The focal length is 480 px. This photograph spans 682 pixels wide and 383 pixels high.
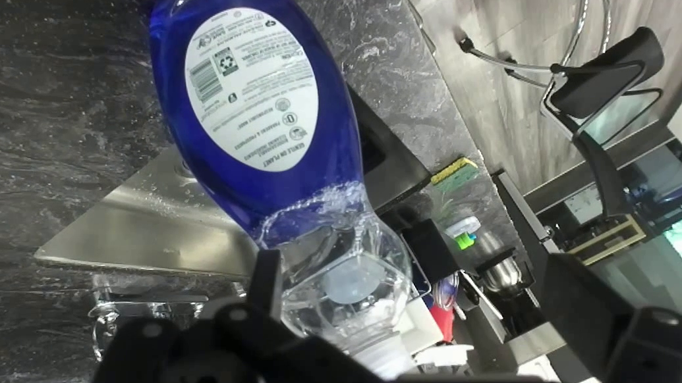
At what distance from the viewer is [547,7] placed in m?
2.341

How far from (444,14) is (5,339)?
1.915m

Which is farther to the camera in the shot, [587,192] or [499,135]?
[587,192]

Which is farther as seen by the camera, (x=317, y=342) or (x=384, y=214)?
(x=384, y=214)

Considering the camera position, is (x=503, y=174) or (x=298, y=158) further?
(x=503, y=174)

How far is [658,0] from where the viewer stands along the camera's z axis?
2.850 metres

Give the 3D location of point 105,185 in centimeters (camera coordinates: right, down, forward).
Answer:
(-22.4, -0.6, 45.4)

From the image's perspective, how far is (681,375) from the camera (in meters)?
0.090

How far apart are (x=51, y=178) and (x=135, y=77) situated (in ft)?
0.431

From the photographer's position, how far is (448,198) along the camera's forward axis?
1017 mm

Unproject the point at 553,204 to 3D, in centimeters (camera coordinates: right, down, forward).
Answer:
(265.3, 16.4, 613.0)

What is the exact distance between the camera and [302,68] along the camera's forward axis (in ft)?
0.909

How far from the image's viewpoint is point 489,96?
9.684ft

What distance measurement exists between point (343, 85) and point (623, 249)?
6.613m

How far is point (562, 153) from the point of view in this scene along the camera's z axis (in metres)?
4.898

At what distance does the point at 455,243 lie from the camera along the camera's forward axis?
105.7 cm

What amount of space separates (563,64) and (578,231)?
15.108 ft

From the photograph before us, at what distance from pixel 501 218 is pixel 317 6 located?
121.6 cm

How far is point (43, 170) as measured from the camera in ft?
1.308

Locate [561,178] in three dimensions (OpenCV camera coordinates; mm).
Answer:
(2575, -146, 5752)

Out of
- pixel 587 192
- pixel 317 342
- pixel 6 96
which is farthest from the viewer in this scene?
pixel 587 192

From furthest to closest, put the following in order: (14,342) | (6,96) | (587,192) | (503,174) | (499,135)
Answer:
(587,192) → (503,174) → (499,135) → (14,342) → (6,96)

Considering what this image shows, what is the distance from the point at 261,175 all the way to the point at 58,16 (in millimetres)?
166
